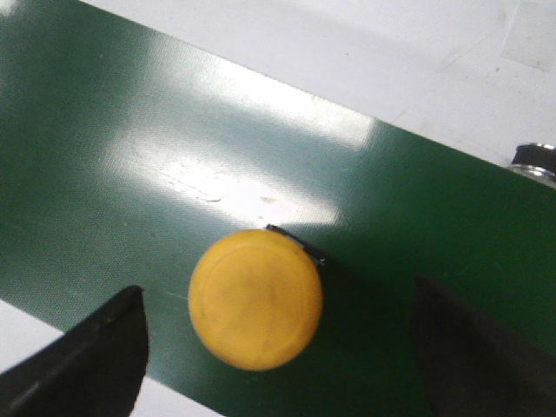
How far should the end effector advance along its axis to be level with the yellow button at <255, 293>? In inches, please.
0.2in.

